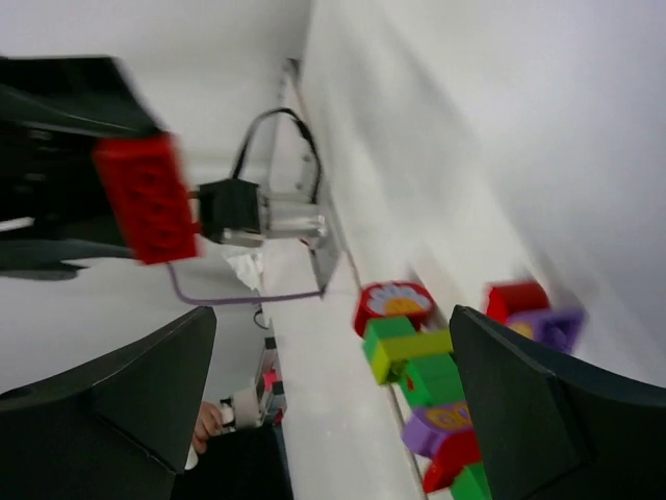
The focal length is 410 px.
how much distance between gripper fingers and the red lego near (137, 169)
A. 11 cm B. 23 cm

A. 11 cm

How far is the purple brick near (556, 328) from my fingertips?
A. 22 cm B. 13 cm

B. 13 cm

